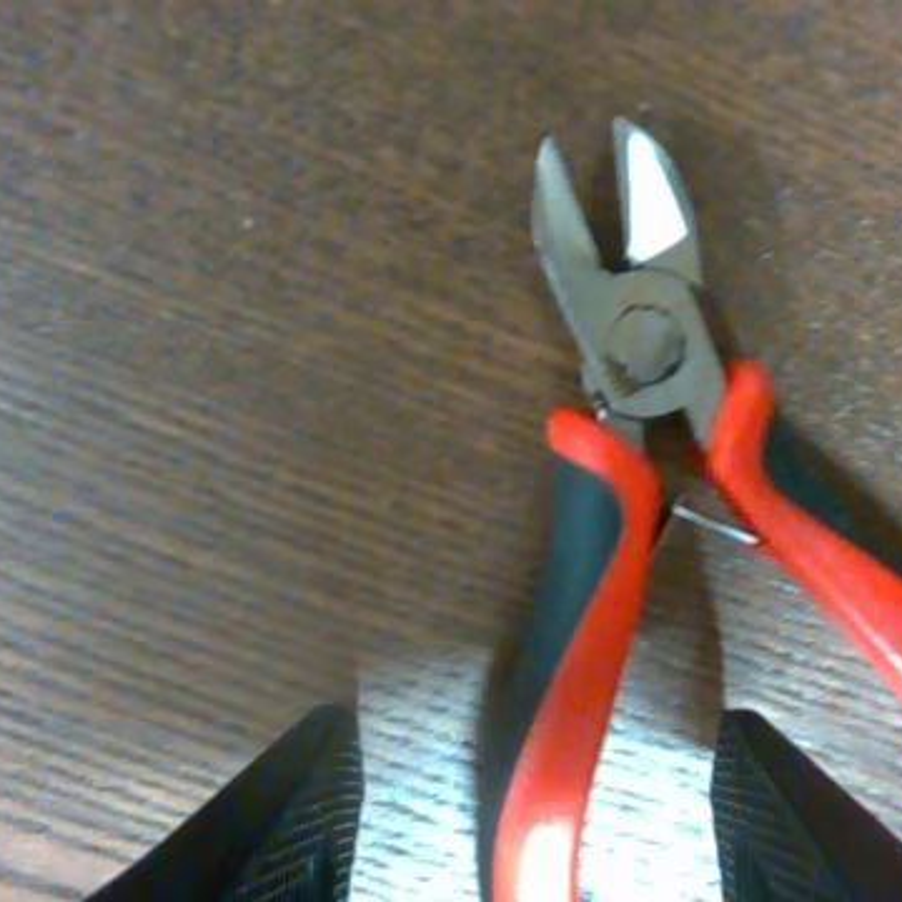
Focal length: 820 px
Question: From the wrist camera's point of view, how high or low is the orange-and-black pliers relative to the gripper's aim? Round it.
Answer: I'd say 4 cm up.

